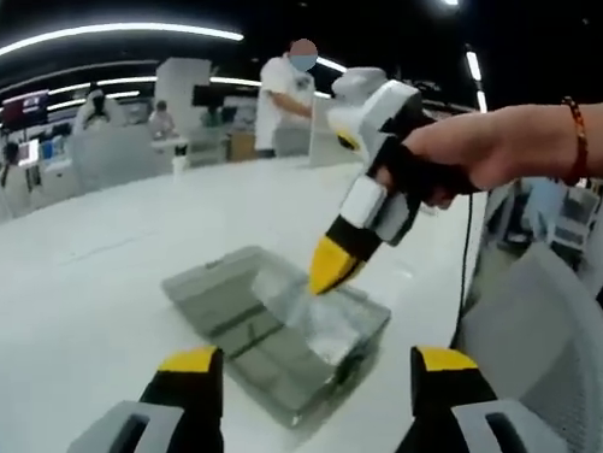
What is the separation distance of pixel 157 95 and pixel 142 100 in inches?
12.13

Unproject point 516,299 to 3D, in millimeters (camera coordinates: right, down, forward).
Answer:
(248, 81, 208)

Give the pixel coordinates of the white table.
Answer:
[61,309]

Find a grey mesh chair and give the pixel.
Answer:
(555, 345)

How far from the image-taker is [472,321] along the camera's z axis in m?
0.273

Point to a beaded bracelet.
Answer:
(581,143)

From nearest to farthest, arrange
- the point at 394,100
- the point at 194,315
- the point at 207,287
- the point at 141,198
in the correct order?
the point at 394,100 < the point at 194,315 < the point at 207,287 < the point at 141,198

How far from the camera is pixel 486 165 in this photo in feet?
0.499

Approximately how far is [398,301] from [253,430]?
0.268 m

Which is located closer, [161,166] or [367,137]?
[367,137]

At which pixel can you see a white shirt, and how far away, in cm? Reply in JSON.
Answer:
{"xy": [273, 77], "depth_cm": 144.9}

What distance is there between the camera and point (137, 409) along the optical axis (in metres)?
0.052

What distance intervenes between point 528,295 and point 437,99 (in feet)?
17.558

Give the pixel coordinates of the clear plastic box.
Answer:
(278, 327)

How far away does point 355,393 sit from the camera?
0.688 ft

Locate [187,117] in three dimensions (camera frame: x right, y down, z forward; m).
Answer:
(-2.104, -2.012, 4.073)

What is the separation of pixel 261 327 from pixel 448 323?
25.5 centimetres

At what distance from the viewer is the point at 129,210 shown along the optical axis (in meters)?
0.621

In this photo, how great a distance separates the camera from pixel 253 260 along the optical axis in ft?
1.265

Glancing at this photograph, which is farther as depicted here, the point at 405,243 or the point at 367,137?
the point at 405,243

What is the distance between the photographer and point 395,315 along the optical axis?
1.052 feet

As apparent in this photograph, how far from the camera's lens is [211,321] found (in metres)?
0.252
